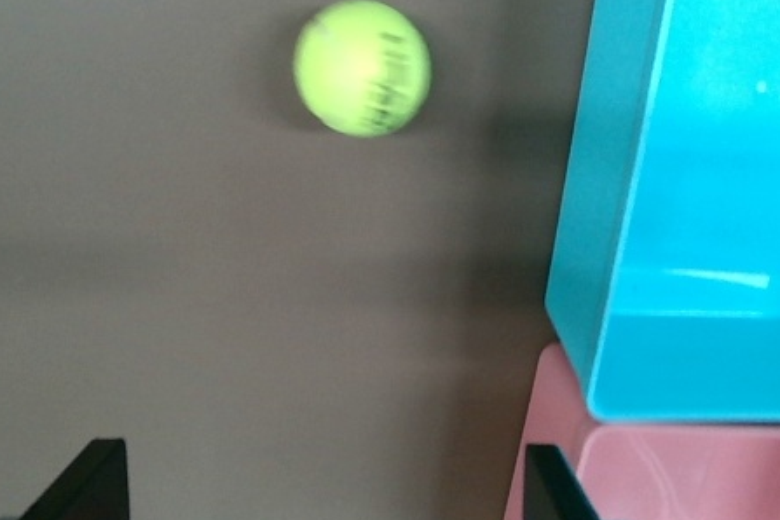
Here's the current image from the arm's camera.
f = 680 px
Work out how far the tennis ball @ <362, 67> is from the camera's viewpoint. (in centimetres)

31.8 centimetres

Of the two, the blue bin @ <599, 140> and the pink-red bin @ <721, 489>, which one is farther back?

the pink-red bin

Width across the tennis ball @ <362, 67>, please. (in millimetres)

69 millimetres

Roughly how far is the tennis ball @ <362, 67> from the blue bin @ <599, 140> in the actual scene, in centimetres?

13.1 centimetres

